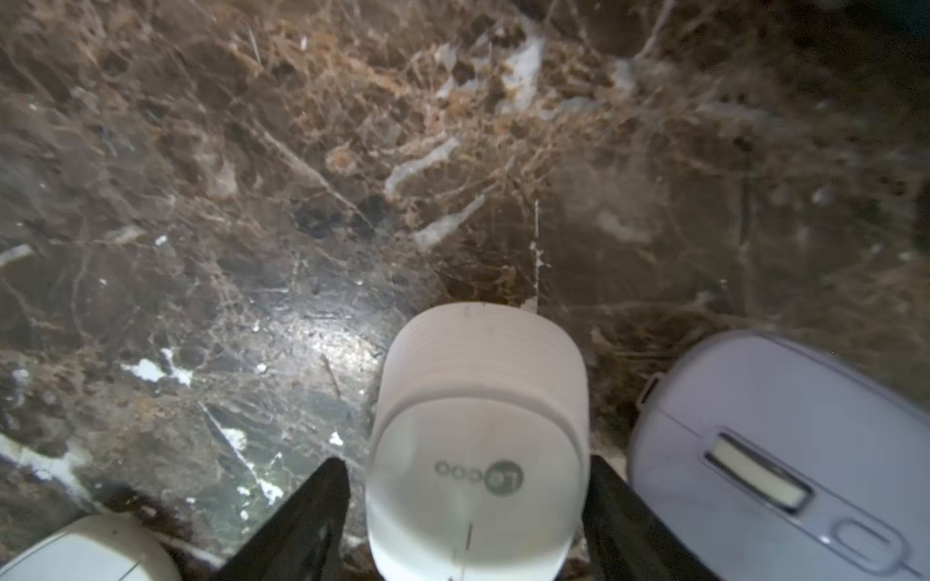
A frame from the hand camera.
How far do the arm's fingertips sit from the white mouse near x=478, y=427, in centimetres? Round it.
3 cm.
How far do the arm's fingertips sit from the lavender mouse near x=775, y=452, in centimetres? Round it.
7 cm.
